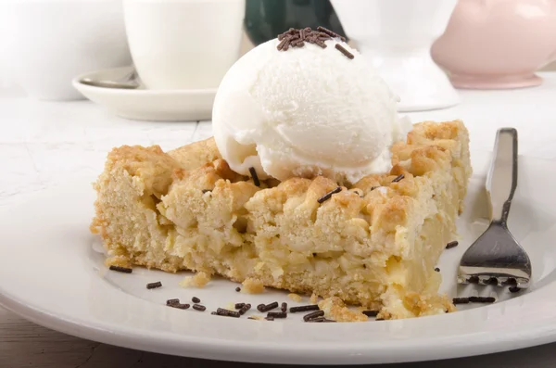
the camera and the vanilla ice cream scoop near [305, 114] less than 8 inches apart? nope
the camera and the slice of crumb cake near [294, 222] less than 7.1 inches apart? nope
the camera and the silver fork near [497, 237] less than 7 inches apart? nope
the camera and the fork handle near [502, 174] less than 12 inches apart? nope
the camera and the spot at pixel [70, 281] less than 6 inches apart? nope
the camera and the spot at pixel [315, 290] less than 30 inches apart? yep
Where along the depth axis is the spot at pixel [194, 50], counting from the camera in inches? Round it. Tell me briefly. The spot at pixel [194, 50] appears at a camera distance of 24 inches.
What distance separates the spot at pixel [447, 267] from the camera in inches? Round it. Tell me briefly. Looking through the camera, the spot at pixel [447, 267] is about 15 inches away.
